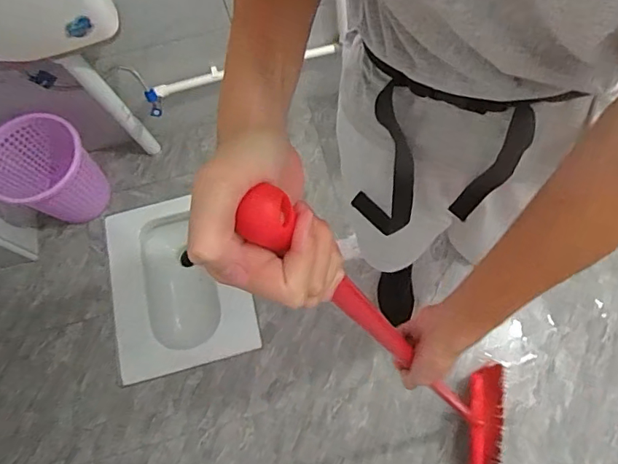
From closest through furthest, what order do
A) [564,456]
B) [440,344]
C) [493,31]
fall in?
1. [493,31]
2. [440,344]
3. [564,456]

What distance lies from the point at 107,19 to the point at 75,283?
787 millimetres

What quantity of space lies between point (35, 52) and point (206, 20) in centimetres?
47.2

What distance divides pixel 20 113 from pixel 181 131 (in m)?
0.452

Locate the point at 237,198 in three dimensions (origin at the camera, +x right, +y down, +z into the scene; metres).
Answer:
(-0.036, -0.017, 0.246)

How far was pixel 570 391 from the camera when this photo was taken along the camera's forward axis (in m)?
1.283

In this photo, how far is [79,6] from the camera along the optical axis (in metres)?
1.060

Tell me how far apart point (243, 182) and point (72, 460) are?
141.2cm

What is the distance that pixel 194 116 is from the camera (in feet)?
4.751

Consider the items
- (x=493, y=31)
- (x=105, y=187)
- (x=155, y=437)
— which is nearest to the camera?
(x=493, y=31)

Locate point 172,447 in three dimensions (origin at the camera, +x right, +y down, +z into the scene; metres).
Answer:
(-0.370, 0.586, 1.340)

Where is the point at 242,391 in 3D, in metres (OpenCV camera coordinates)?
(-0.187, 0.452, 1.385)

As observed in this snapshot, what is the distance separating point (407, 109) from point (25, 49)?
974 millimetres

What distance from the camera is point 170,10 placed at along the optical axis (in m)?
1.301

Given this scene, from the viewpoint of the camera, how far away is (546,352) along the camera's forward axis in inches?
52.28

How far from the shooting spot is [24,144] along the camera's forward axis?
142.9 centimetres

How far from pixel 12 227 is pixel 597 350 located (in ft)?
5.770

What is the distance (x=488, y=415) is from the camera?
1235mm

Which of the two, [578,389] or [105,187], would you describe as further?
[105,187]

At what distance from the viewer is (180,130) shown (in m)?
1.654

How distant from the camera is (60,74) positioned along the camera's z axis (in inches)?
51.73

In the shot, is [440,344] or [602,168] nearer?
[602,168]

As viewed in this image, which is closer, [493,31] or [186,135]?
[493,31]
